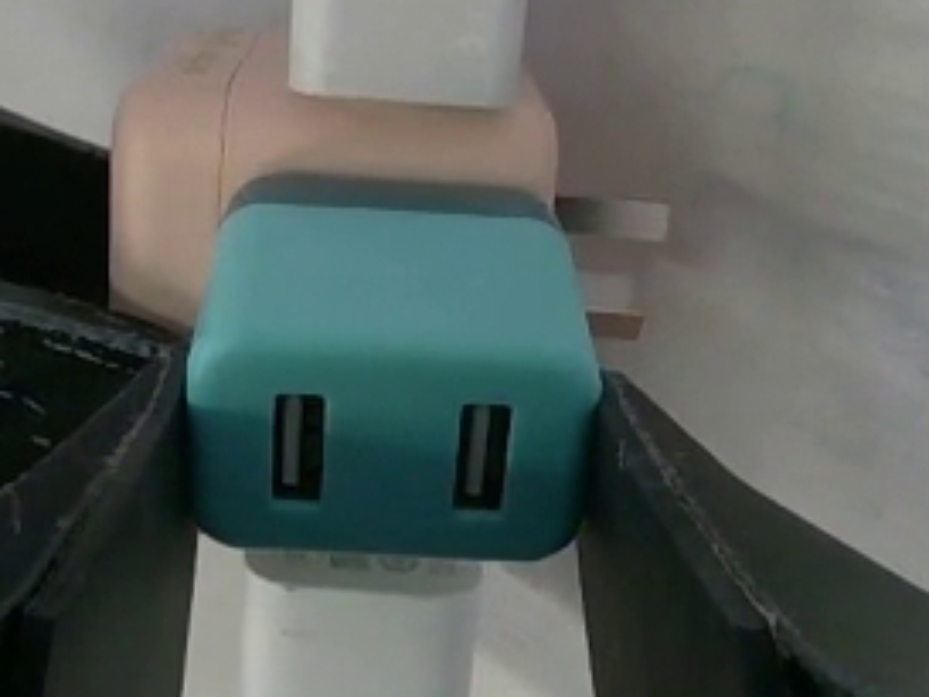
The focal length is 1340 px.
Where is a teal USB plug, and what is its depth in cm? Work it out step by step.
Pixel: (396, 382)
Opposite edges: (192, 359), (600, 379)
Size in pixels = sqrt((600 - 192)^2 + (379 - 359)^2) = 408 px
Real size: about 3.9 cm
Distance from the camera = focal length * real size / size in pixels = 1340 * 3.9 / 408 = 12.8 cm
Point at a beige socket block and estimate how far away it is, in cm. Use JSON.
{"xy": [216, 120], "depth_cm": 16.5}
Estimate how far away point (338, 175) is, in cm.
16.3
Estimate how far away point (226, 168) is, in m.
0.165
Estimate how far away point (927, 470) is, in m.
0.190
